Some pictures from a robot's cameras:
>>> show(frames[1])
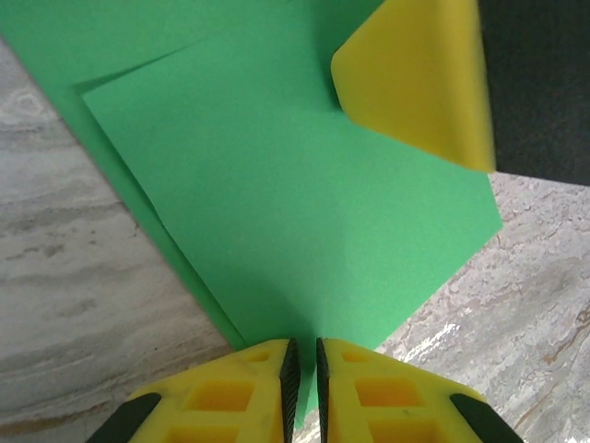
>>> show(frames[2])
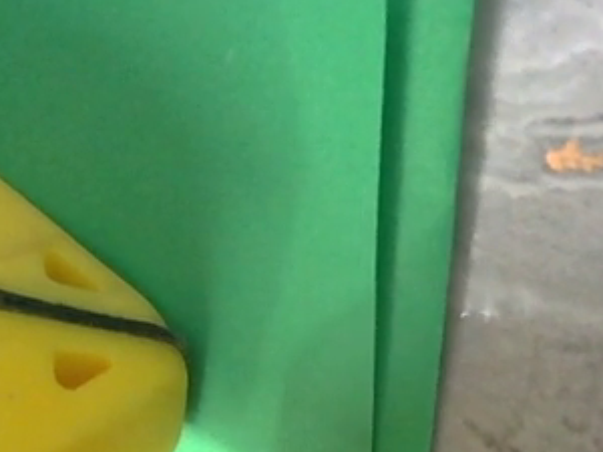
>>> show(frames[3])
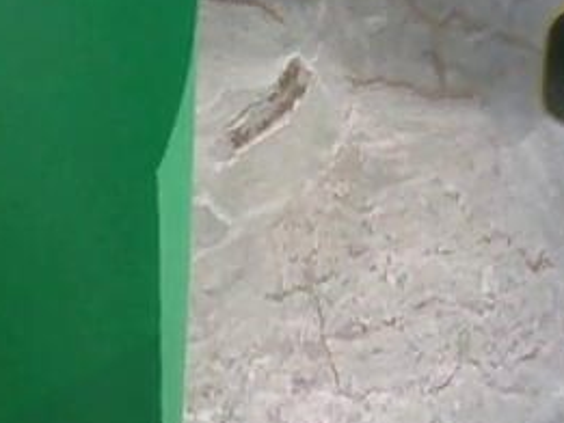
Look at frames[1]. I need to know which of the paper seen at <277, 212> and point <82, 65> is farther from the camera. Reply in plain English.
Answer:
I think the paper seen at <277, 212>.
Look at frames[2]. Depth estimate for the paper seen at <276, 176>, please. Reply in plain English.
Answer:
Approximately 0.072 m.
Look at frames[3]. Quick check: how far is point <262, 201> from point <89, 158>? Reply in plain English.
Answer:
0.034 m
